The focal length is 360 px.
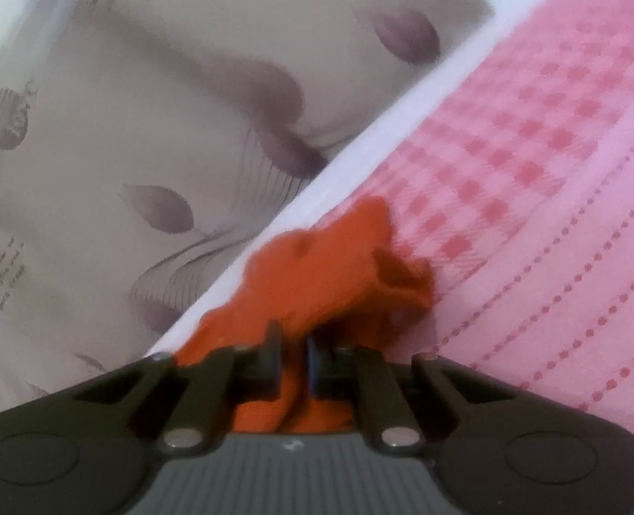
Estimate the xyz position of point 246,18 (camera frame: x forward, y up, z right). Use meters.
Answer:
(0.255, 0.197, -0.055)

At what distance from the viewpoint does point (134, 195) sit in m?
0.36

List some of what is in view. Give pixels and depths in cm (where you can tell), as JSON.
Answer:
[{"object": "pink cover", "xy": [569, 208], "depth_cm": 12.9}, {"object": "orange garment", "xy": [336, 251]}]

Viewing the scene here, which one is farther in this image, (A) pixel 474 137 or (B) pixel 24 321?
(B) pixel 24 321

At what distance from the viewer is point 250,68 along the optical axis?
0.886ft

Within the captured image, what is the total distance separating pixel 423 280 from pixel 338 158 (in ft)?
0.71

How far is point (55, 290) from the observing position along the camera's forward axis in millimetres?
400

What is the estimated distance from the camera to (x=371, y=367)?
87mm

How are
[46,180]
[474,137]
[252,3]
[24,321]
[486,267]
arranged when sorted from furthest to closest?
1. [24,321]
2. [46,180]
3. [252,3]
4. [474,137]
5. [486,267]

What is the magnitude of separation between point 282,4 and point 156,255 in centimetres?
30.3

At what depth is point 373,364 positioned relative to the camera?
3.46 inches

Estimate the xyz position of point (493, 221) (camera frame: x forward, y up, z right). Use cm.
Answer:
(16.1, 1.6, 8.4)

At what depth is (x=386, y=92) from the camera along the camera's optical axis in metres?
0.32

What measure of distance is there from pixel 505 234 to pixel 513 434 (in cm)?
11.7

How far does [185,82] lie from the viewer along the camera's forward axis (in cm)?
30.8

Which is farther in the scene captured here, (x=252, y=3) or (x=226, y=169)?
(x=226, y=169)

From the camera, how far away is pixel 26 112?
28.7 centimetres

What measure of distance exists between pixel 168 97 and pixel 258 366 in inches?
12.34
